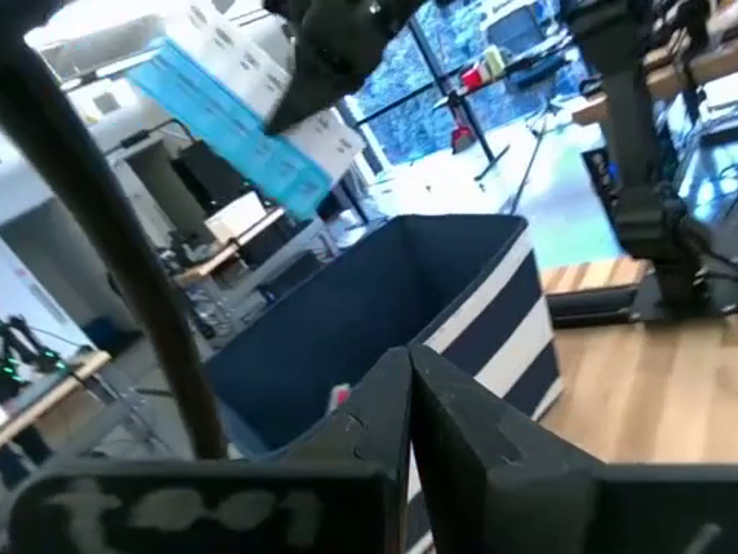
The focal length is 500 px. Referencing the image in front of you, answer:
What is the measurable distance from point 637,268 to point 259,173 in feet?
2.199

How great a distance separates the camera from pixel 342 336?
772 mm

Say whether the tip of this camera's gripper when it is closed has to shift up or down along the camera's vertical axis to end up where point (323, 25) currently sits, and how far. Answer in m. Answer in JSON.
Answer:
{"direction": "up", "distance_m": 0.197}

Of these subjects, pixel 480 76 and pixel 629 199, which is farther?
pixel 480 76

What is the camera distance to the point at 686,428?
0.539m

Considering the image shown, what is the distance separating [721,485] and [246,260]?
4250mm

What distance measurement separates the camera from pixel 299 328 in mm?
717

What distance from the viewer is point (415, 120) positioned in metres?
5.143

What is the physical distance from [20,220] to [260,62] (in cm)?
449.9

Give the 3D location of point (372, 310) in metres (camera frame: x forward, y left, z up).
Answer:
(0.818, -0.006, -0.054)

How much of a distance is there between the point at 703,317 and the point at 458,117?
4635 millimetres

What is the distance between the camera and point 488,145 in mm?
4946

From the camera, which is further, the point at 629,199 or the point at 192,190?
the point at 192,190

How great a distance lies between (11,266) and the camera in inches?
150.32

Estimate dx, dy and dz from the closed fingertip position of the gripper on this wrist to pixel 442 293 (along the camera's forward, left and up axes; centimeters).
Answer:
(74.1, -11.5, -0.8)

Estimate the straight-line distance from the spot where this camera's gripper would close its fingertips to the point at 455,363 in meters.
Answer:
0.414

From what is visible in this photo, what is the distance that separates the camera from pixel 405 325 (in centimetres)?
86.5

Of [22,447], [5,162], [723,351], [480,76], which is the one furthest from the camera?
[480,76]

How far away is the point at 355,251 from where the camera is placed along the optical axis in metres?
0.796

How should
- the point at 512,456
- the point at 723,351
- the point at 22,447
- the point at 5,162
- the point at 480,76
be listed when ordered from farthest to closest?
the point at 480,76
the point at 5,162
the point at 22,447
the point at 723,351
the point at 512,456

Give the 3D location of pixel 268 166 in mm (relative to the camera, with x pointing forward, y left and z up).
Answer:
(400, 81, 88)

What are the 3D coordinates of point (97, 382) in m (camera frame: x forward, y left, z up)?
(3.034, 1.673, -0.650)

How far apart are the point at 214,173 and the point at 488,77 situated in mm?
2732

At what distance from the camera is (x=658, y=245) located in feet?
2.009

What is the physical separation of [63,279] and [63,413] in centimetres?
161.7

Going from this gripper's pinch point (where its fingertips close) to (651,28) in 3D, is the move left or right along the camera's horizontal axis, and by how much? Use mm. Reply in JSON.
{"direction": "right", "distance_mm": 296}
